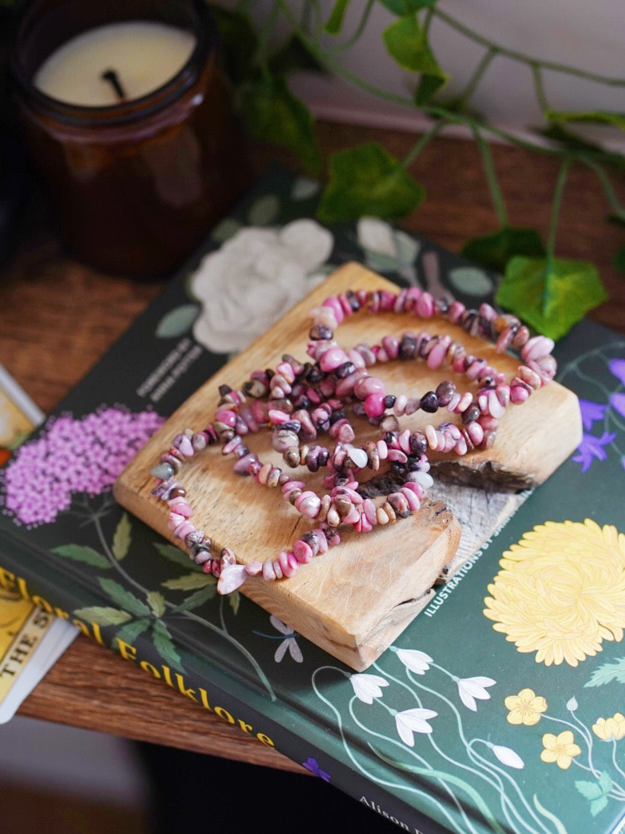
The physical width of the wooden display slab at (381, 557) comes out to 4.3 inches.
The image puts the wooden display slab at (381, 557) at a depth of 16.0 inches.
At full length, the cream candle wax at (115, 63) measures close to 2.4 inches.
